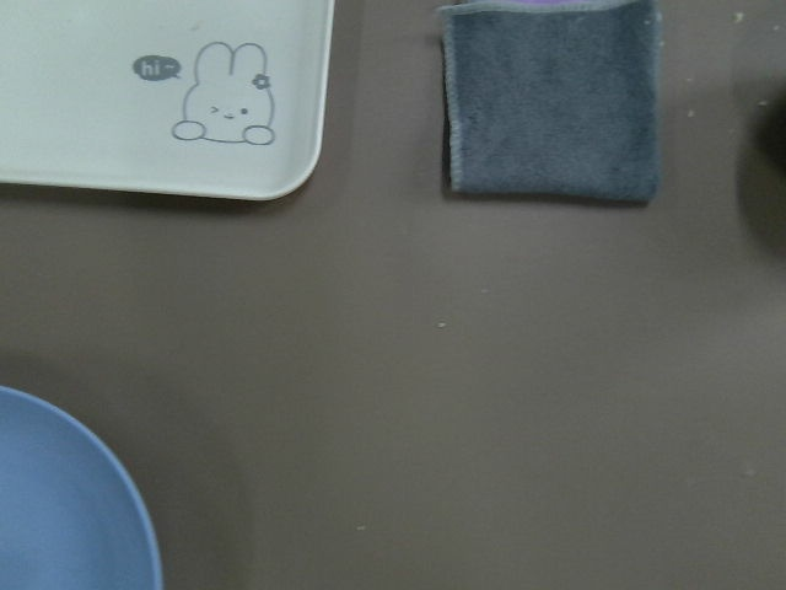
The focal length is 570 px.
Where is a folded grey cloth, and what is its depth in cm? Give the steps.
Location: (552, 97)
Endpoints: (445, 102), (657, 102)
Apparent span = 657 − 445 = 212 px
Physical span ≈ 11.6 cm
Distance = focal length × physical span ÷ apparent span = 570 × 11.6 ÷ 212 = 31.2 cm
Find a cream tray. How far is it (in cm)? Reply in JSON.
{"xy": [146, 85], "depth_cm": 32.3}
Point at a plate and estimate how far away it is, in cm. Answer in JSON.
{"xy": [75, 492], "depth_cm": 28.2}
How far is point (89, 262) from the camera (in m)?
0.316
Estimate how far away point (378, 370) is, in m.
0.304
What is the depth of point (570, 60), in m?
0.315
